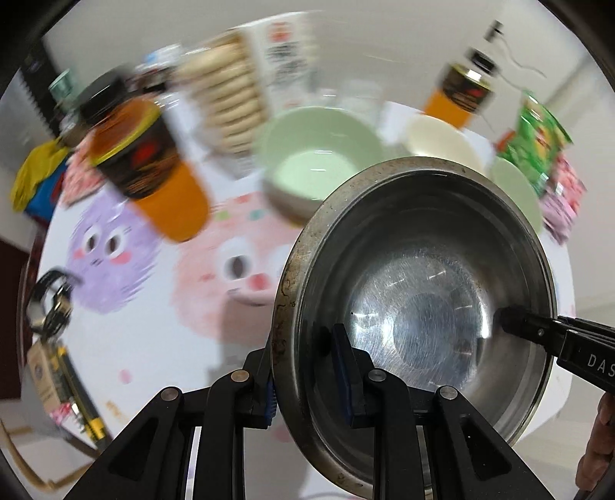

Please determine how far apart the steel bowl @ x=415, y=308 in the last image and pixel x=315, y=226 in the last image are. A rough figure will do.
Somewhere around 9 centimetres.

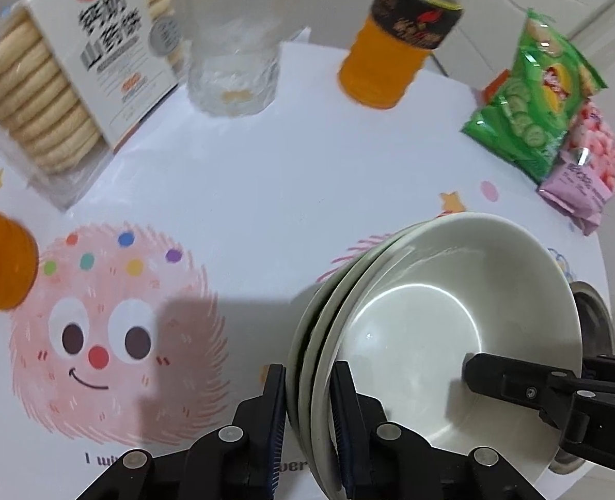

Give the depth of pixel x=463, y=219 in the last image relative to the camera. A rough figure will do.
9 centimetres, roughly.

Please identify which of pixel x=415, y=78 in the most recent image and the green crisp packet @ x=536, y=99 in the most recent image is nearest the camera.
The nearer one is the green crisp packet @ x=536, y=99 in the most recent image.

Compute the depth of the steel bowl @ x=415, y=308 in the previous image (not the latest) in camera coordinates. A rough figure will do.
14 centimetres, roughly.

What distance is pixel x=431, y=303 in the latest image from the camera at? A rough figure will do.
Roughly 13 centimetres.

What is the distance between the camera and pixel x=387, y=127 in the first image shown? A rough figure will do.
Approximately 26 centimetres.

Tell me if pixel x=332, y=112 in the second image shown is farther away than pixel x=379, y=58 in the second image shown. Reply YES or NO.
YES

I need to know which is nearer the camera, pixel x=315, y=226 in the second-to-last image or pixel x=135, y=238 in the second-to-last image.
Pixel x=315, y=226 in the second-to-last image, by the look of it.

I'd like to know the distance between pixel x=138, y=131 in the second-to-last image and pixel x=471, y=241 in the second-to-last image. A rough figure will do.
20 centimetres

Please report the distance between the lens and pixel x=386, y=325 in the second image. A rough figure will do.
It's about 13 centimetres away.

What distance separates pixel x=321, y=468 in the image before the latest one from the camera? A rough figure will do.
7 centimetres from the camera.

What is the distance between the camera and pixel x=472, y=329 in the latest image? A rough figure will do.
Depth: 13 centimetres.

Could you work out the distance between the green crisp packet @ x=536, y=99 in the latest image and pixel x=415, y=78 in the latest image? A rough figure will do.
~14 centimetres

